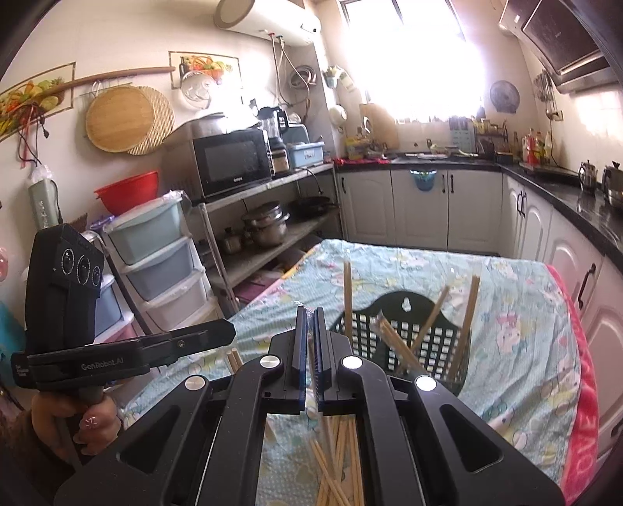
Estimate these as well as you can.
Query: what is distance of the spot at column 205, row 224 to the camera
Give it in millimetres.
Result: 879 millimetres
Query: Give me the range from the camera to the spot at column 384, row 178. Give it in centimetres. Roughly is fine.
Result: 158 centimetres
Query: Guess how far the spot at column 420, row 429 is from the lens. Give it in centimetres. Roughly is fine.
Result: 5 centimetres
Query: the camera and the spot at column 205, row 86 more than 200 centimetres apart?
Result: No
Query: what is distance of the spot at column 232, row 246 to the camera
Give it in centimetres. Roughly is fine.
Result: 128 centimetres
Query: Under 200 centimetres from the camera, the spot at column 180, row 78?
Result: Yes
